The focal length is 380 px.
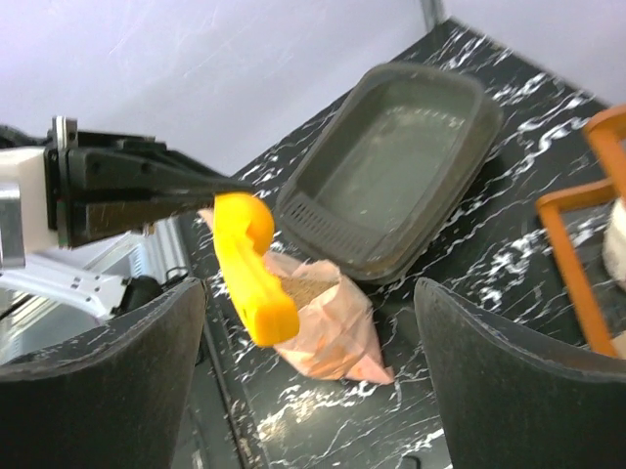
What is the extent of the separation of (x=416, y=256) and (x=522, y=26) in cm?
44.1

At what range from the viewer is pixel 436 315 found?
0.410ft

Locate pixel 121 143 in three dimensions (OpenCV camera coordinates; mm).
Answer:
(-135, -66, 263)

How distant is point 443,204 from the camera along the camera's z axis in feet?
1.691

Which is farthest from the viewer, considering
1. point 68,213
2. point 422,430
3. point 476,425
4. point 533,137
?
point 533,137

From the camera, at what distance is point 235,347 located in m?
0.645

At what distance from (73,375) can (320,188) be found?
63.8 centimetres

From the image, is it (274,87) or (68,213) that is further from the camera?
(274,87)

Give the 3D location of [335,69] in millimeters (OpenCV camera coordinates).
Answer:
(39, -365, 824)

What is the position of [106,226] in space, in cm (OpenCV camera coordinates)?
(-13.2, -0.8, 23.8)

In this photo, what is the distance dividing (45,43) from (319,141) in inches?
17.95

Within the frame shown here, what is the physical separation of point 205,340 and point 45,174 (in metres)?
0.506

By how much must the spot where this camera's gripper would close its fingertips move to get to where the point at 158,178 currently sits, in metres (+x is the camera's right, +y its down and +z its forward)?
(-0.104, -0.060, 0.106)

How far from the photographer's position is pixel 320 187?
69.3 cm

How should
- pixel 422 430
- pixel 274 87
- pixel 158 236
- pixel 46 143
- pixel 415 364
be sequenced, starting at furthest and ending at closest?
pixel 158 236, pixel 274 87, pixel 415 364, pixel 422 430, pixel 46 143

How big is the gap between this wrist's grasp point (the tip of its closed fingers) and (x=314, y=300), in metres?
0.235

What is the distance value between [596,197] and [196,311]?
550 mm

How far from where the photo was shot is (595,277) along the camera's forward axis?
467mm

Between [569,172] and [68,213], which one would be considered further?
[569,172]

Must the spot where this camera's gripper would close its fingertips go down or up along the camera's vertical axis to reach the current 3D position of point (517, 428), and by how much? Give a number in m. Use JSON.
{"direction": "down", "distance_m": 0.019}

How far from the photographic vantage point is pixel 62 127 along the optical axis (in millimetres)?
224

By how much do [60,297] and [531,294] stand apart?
656mm

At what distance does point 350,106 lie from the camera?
2.176 ft

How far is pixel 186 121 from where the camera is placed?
0.773 meters

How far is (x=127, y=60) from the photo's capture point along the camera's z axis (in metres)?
0.654

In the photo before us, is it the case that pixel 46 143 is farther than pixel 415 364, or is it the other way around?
pixel 415 364

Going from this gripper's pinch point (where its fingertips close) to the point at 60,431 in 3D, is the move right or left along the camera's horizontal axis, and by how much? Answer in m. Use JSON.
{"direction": "left", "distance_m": 0.042}
